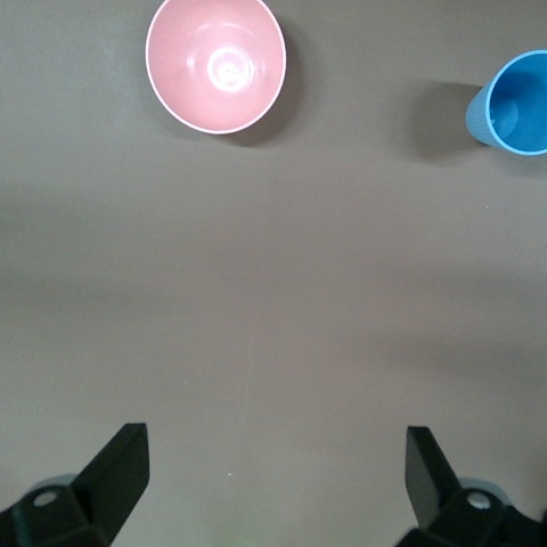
To aim the arm at the blue cup, jog it 0.233 m to the right and 0.190 m up.
Straight-line range from the fingertips to the pink bowl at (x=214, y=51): 0.421 m.
To be level with the blue cup, the gripper must still advance 0.302 m.
